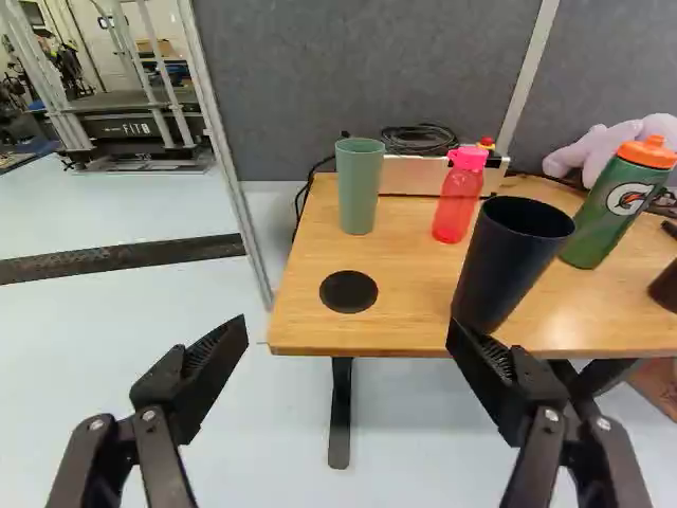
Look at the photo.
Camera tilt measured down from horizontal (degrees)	39
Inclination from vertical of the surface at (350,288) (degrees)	89
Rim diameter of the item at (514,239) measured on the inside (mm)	83
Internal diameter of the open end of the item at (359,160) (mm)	85
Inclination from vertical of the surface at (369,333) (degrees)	90
